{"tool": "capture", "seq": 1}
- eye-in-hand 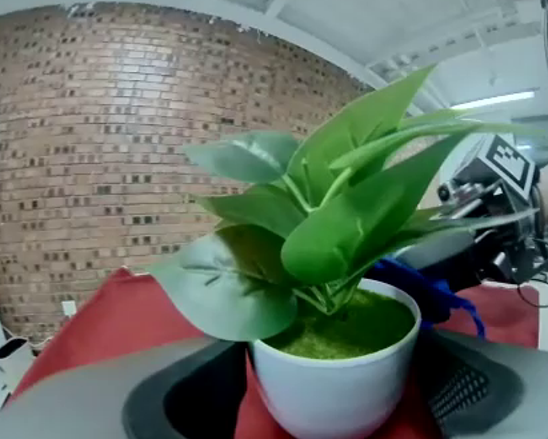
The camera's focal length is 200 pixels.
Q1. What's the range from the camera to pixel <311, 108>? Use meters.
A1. 2.11 m

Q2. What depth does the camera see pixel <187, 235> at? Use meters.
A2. 1.61 m

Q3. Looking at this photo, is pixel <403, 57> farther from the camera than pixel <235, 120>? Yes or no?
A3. Yes

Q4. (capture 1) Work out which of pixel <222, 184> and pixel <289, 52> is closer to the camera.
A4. Pixel <222, 184>

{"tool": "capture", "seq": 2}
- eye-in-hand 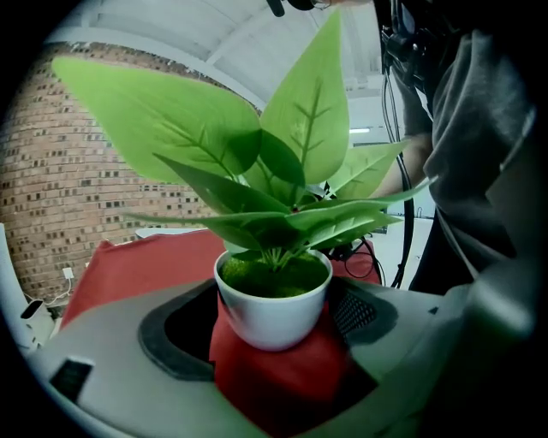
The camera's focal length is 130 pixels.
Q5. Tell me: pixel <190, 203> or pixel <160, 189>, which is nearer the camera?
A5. Pixel <160, 189>

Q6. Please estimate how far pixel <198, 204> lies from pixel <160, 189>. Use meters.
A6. 0.51 m

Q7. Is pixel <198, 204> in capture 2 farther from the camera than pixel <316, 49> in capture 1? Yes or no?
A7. No

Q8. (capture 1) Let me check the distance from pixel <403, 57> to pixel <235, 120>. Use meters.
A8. 2.47 m

